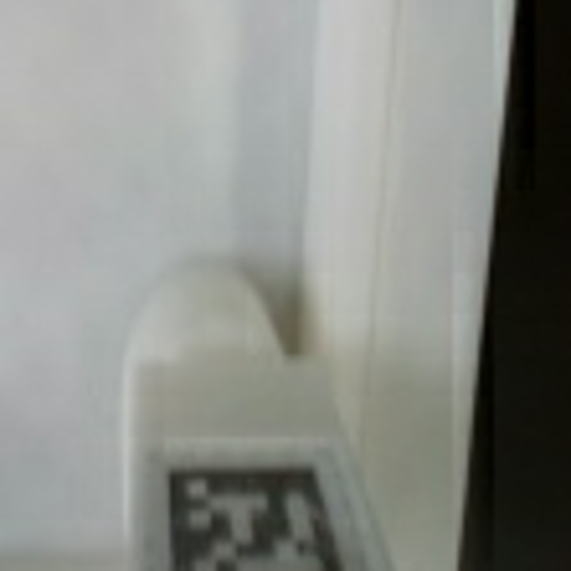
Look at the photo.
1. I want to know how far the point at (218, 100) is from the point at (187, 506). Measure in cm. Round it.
7
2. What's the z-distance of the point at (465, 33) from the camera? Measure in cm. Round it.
14
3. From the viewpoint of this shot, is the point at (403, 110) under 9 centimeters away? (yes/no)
no
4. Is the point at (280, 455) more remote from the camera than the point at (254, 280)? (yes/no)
no
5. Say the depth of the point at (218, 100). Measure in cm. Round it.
16
